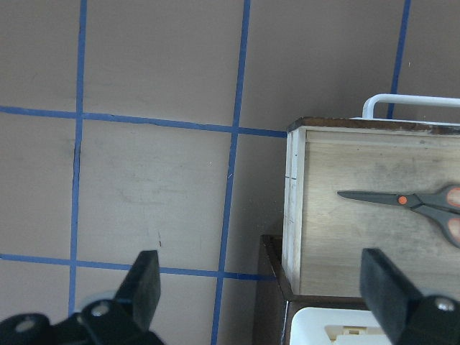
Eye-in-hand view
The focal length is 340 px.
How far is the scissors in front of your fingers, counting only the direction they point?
The fingertips would draw even with the scissors after a forward move of 10.2 inches.
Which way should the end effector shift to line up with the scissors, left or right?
Relative to the end effector, the scissors falls on the right.
